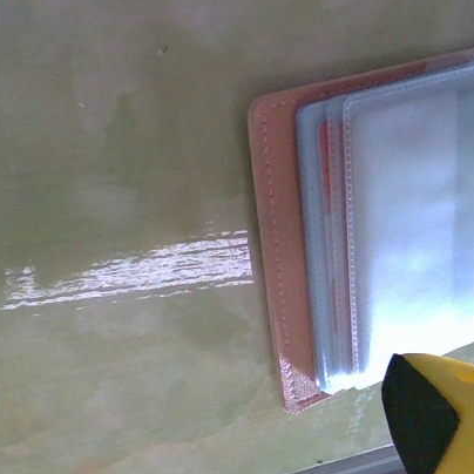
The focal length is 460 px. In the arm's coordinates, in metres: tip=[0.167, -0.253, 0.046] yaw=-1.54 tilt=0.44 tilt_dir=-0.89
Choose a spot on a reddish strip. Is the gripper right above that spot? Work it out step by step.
Reddish strip: at (323, 173)
Going straight down, the gripper lands at: (143, 280)
Error right in the picture ≈ 0.049 m
Error up in the picture ≈ 0.030 m
Picture right, in the arm's axes = (cos(yaw), sin(yaw)) = (cos(-1.54), sin(-1.54)) = (0.031, -1.000)
Picture up, in the arm's axes = (-sin(yaw), cos(yaw)) = (1.000, 0.031)
Move = error right × picture right + error up × picture up = 0.049 × (0.031, -1.000) + 0.030 × (1.000, 0.031) = (0.032, -0.048) m
New position = tip + move = (0.167, -0.253) + (0.032, -0.048) = (0.199, -0.301) m
Distance to move = √(0.032² + (-0.048)²) = 0.058 m
Lined up (within 0.02 m)? 0.058 ≥ 0.02, so no
